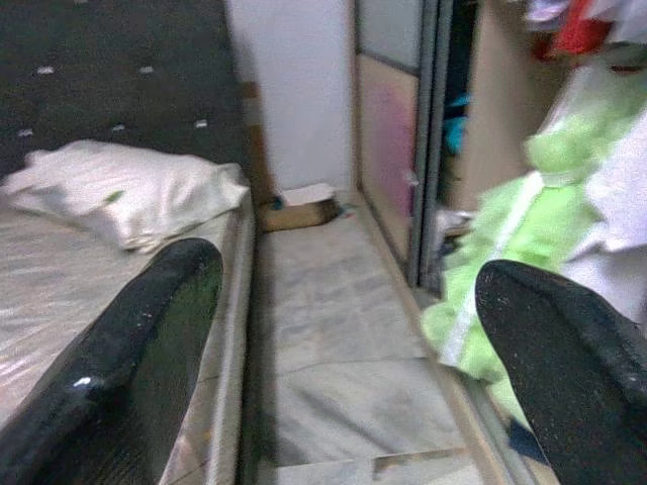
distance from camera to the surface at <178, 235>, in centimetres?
95.3 cm
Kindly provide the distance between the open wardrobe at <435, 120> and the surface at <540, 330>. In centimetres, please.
98.8 cm
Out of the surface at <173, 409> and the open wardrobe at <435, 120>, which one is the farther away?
the open wardrobe at <435, 120>
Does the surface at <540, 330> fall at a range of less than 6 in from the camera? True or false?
true
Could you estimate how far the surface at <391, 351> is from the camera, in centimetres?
110.8 cm
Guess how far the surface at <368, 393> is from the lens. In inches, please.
39.4 in
